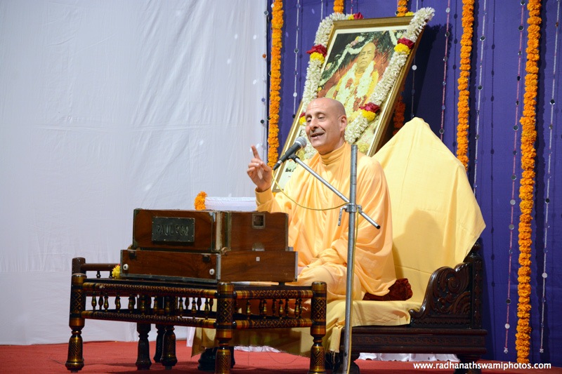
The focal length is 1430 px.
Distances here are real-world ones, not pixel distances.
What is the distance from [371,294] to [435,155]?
124 cm

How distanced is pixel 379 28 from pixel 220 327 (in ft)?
17.2

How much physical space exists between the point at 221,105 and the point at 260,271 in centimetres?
583

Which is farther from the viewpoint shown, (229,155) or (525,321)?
(229,155)

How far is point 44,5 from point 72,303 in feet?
15.5

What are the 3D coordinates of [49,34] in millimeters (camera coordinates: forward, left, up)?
(11107, 1795, 1188)

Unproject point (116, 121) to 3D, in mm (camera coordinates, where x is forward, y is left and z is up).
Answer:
(11532, 1327, 532)

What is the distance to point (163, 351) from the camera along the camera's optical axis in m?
8.30

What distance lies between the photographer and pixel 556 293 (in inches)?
368

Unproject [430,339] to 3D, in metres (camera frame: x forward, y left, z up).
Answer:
(7.25, -0.76, -0.77)

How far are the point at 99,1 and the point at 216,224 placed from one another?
5493mm

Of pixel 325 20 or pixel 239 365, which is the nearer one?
pixel 239 365

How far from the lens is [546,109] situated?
949 centimetres

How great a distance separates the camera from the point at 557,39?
9453 millimetres

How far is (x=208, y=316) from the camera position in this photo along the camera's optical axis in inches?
250

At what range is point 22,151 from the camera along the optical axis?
10.8m

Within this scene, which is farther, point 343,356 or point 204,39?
point 204,39

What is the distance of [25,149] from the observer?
10.8 m

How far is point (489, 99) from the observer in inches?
393

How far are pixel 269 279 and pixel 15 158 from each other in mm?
4603

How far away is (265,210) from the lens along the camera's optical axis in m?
7.89

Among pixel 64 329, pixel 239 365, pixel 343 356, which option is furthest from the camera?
pixel 64 329

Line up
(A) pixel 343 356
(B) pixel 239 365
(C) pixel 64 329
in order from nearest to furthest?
(A) pixel 343 356
(B) pixel 239 365
(C) pixel 64 329
